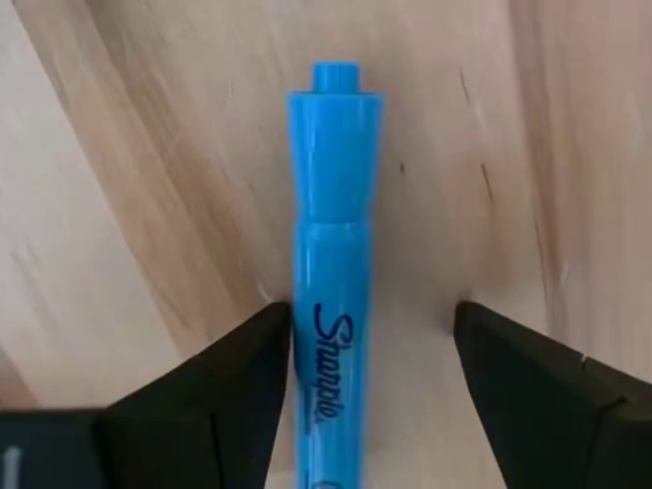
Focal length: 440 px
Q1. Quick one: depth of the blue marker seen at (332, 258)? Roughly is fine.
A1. It's roughly 8 centimetres from the lens.

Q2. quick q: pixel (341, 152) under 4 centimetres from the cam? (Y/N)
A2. N

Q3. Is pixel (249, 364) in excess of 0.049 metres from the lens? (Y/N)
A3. Y

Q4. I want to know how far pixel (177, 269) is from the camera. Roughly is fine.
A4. Pixel (177, 269) sits about 10 centimetres away.

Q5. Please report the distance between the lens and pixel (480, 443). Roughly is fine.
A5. 12 centimetres.

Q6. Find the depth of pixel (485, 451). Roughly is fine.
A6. Somewhere near 12 centimetres.

